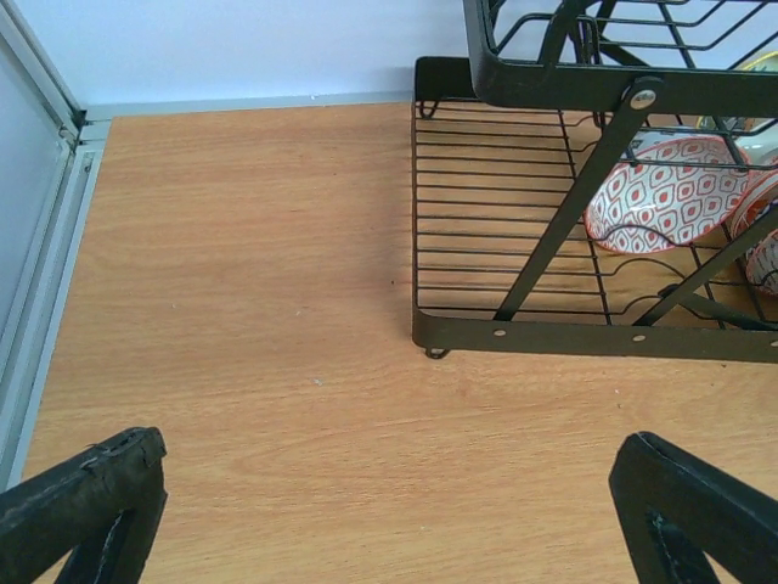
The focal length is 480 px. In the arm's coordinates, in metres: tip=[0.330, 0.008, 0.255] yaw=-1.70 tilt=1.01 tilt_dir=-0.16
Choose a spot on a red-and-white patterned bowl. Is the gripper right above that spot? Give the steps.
Red-and-white patterned bowl: pixel (649, 207)
Where the gripper would land: (369, 543)
Offset right in the picture ~ 0.227 m
Offset up in the picture ~ 0.252 m
Picture right, in the arm's axes = (cos(yaw), sin(yaw)) = (cos(-1.70), sin(-1.70)) = (-0.129, -0.992)
Picture up, in the arm's axes = (-sin(yaw), cos(yaw)) = (0.992, -0.129)
Move = offset right * picture right + offset up * picture up = 0.227 * (-0.129, -0.992) + 0.252 * (0.992, -0.129) = (0.221, -0.258) m
New position = tip + move = (0.330, 0.008) + (0.221, -0.258) = (0.551, -0.250) m
Length of the move = sqrt(0.221**2 + (-0.258)**2) = 0.340 m
Lined up (within 0.02 m)? 0.340 >= 0.02, so no
